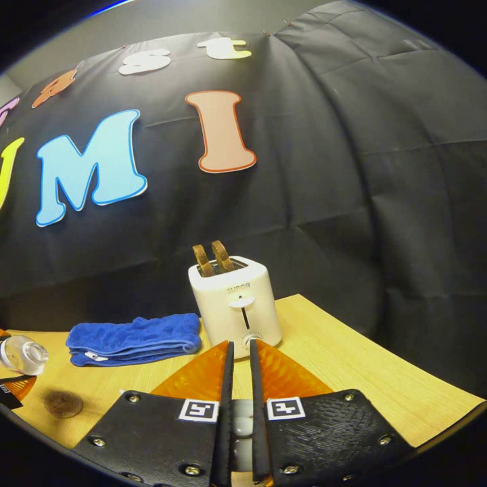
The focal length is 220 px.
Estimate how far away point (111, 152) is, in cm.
43.6
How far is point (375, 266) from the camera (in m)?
0.459
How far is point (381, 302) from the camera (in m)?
0.446
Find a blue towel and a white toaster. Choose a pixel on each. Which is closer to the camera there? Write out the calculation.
Blue towel: at (146, 340), depth ≈ 37.0 cm
White toaster: at (233, 293), depth ≈ 30.4 cm
Compare the depths: 30.4 < 37.0
Answer: white toaster
